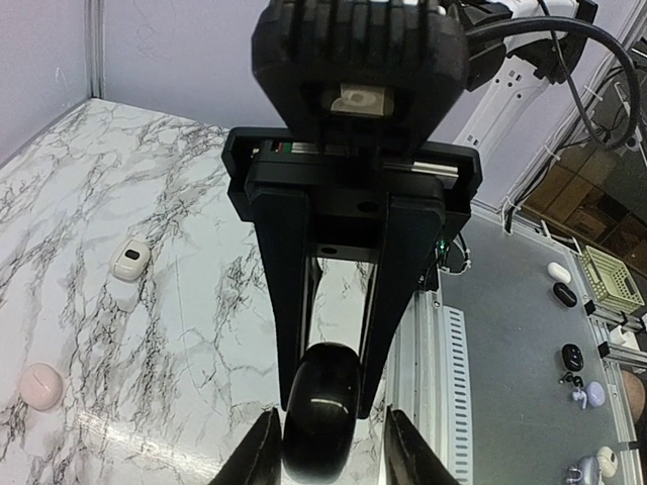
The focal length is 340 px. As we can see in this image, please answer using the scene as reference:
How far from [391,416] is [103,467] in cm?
31.7

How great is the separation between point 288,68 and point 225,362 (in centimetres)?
34.8

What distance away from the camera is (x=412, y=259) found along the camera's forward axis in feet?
0.366

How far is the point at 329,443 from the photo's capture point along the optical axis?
8.6cm

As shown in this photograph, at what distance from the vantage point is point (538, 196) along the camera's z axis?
244.1 centimetres

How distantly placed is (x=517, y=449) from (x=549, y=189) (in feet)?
8.711

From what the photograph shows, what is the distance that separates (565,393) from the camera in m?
0.445

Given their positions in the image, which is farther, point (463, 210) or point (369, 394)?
point (463, 210)

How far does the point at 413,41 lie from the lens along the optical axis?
0.042m

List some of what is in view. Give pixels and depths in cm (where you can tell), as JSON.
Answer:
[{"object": "marble table", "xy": [152, 333], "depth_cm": 33.7}, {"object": "grey bench", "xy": [505, 354], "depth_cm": 46.7}, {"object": "black round puck", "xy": [318, 405], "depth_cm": 9.1}, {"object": "charging case", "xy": [40, 386]}]

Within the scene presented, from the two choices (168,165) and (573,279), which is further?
(573,279)

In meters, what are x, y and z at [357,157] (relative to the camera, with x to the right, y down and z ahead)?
(0.010, -0.033, 0.120)

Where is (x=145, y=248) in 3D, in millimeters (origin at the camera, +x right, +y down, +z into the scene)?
(-230, -2, 383)

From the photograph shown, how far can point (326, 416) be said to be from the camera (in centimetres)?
8.9

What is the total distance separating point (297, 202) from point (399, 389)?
34.1 cm

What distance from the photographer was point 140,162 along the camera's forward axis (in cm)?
50.4

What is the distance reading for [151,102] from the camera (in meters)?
0.661

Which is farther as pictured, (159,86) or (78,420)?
(159,86)
